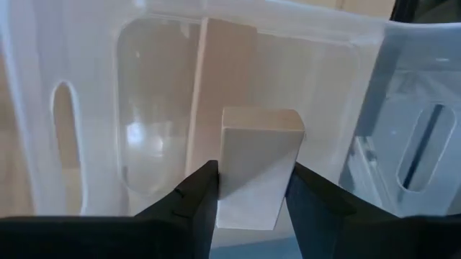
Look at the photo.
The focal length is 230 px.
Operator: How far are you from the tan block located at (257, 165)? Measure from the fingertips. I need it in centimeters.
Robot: 1.9
